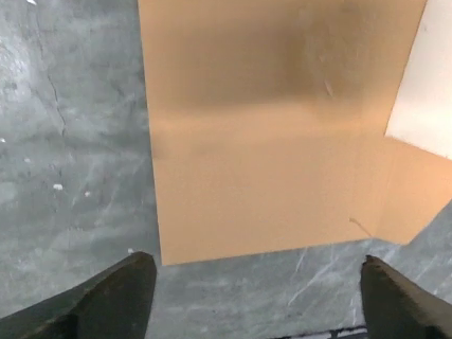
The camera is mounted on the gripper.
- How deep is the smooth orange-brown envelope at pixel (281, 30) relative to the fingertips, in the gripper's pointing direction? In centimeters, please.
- I'd say 7.2 centimeters.
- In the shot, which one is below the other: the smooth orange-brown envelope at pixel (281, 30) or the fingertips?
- In the shot, the fingertips are below the smooth orange-brown envelope at pixel (281, 30).
